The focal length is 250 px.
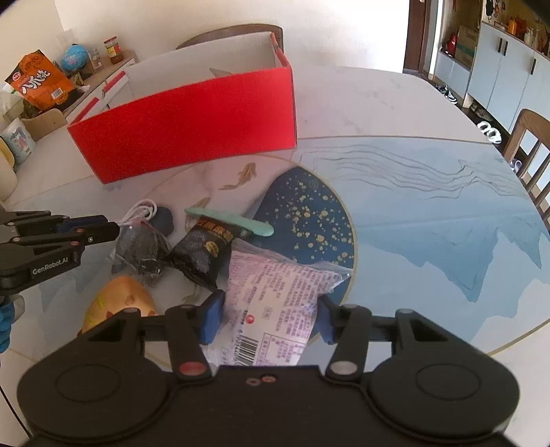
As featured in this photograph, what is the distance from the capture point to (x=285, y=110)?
252mm

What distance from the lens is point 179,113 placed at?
23.8cm

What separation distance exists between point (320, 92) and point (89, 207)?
40.5 cm

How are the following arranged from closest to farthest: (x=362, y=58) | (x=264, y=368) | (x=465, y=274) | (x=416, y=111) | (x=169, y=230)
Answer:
(x=264, y=368) → (x=465, y=274) → (x=169, y=230) → (x=416, y=111) → (x=362, y=58)

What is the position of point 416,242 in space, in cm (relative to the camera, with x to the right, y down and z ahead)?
(13.6, 0.7, 21.0)

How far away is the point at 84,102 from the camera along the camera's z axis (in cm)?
59.0

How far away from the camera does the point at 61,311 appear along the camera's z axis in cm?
20.3

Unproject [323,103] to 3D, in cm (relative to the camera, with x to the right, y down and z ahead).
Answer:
(8.6, -20.6, 35.9)

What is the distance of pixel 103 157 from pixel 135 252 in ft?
0.542

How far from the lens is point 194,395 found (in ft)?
0.153

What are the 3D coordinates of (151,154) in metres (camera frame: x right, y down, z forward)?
(-0.145, -0.099, 0.281)

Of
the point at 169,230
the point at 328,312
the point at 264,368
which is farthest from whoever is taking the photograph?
the point at 169,230

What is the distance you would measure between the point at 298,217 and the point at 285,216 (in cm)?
1.3

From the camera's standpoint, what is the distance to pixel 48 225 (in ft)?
0.561

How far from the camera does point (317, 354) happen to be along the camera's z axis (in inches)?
6.59

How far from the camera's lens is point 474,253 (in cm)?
19.4

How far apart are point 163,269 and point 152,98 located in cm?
17.2

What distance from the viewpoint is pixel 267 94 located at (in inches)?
9.12

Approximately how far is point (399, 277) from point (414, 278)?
0.015 m

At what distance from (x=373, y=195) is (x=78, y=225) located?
286 mm

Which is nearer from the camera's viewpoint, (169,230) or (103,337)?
(103,337)

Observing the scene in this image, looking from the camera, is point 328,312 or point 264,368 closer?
point 264,368
